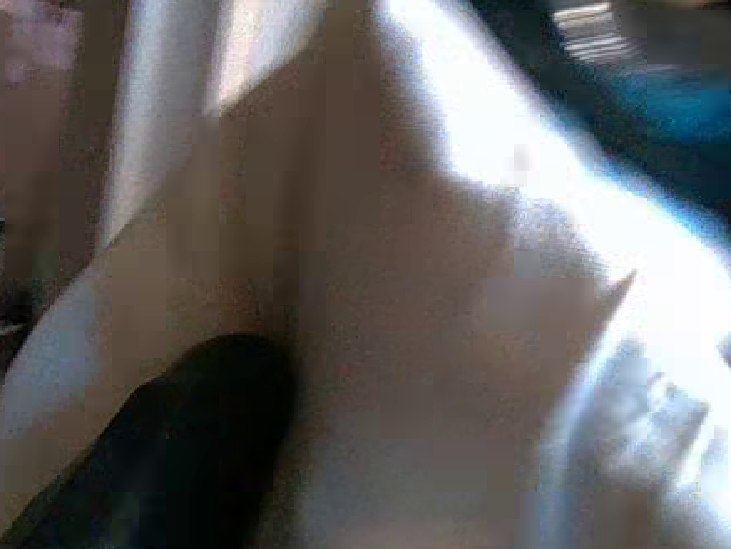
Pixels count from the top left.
farther object (the spot at (x=318, y=400) | the spot at (x=241, y=322))	The spot at (x=241, y=322).
sensor-to-spot at (x=674, y=221) distance	75 millimeters.
the spot at (x=348, y=502) z distance from camera	71 millimeters.
the spot at (x=372, y=544) depth estimate	69 millimeters.
depth to the spot at (x=678, y=370)	59 millimeters.
